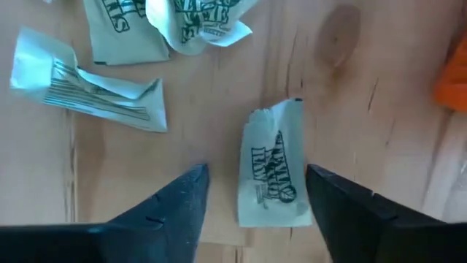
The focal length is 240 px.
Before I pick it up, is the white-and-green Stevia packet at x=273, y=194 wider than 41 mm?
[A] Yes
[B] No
[B]
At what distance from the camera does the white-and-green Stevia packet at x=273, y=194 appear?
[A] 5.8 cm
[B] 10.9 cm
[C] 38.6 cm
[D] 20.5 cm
[B]
